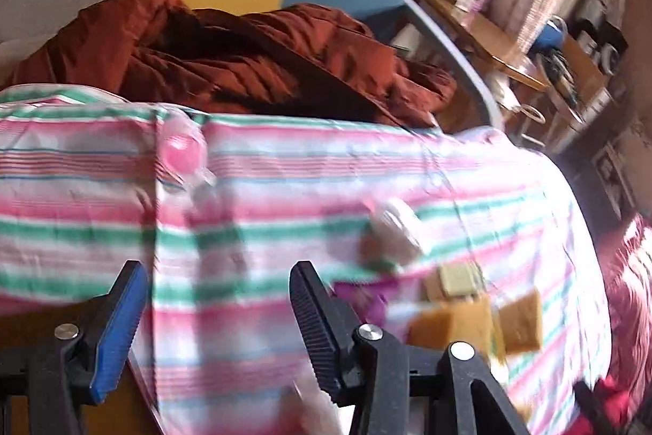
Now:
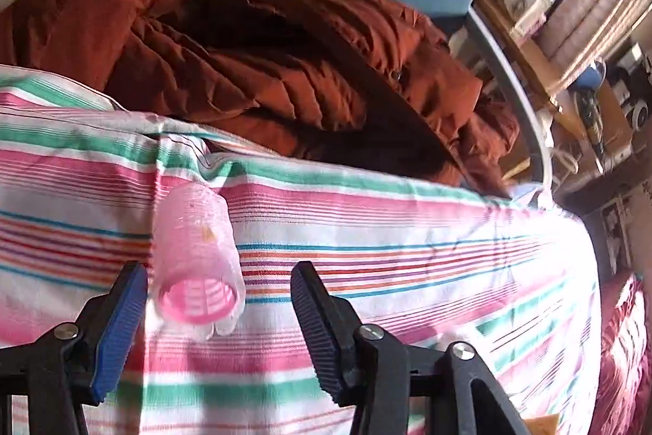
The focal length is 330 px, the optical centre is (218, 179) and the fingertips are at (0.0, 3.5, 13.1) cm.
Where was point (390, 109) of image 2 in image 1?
[319, 80]
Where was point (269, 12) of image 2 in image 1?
[218, 29]
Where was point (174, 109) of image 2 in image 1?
[165, 98]
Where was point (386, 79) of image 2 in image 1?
[308, 59]
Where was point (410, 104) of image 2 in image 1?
[332, 74]
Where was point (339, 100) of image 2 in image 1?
[274, 78]
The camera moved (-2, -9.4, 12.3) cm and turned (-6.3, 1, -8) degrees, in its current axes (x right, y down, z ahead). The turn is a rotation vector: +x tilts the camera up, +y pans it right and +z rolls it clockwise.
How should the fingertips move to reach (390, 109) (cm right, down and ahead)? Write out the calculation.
Same point in image 1: (319, 80)
Lens distortion: too large to triangulate
Depth by eye ≈ 27.1 cm
Right of the camera ≈ 15.9 cm
Down from the camera ≈ -6.6 cm
Offset = (right, down, depth) − fingertips = (15.9, -6.6, 27.1) − (0.0, 3.5, 13.1) = (15.9, -10.1, 14.0) cm
Between the fingers? no
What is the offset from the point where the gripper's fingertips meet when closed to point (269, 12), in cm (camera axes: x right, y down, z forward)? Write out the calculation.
Same point in image 1: (218, 29)
Lens distortion: too large to triangulate
Depth by eye ≈ 26.2 cm
Right of the camera ≈ 4.5 cm
Down from the camera ≈ -14.8 cm
Offset = (right, down, depth) − fingertips = (4.5, -14.8, 26.2) − (0.0, 3.5, 13.1) = (4.5, -18.3, 13.1) cm
Between the fingers? no
